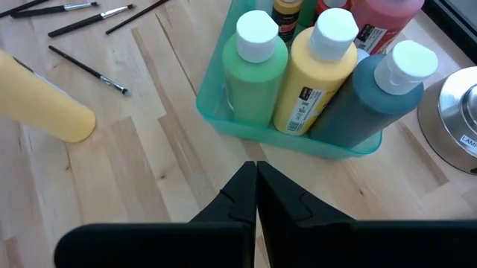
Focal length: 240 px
* **the green bottle located at (256, 51) measured width (centimetres):** 4.5
* **more distant: the green bottle located at (256, 51) or the translucent green tray located at (212, 103):** translucent green tray
* **camera range to the yellow bottle located at (323, 54) (centimetres):** 16.3
